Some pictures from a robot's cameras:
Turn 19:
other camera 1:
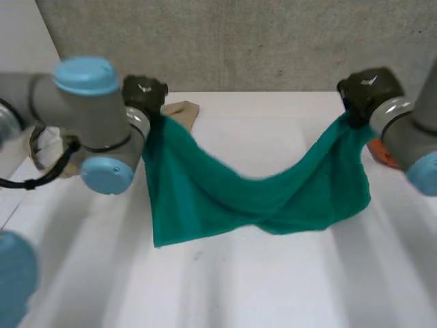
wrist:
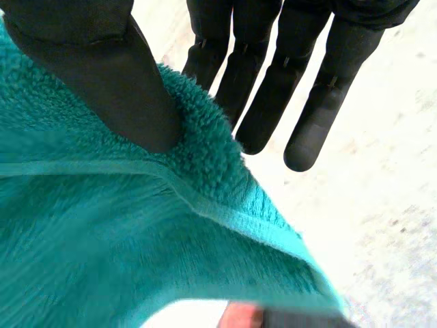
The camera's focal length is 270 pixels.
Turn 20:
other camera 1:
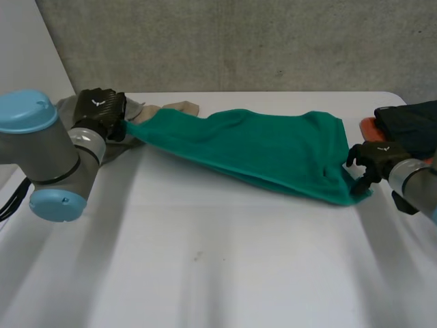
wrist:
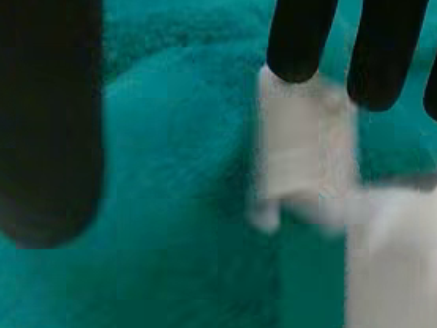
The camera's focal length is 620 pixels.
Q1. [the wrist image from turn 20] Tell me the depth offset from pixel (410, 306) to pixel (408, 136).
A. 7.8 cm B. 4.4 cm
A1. A.

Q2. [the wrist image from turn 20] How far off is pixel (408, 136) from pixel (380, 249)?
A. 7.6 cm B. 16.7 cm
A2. A.

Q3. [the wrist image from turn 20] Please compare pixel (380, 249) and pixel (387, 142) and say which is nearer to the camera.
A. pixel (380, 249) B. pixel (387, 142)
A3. A.

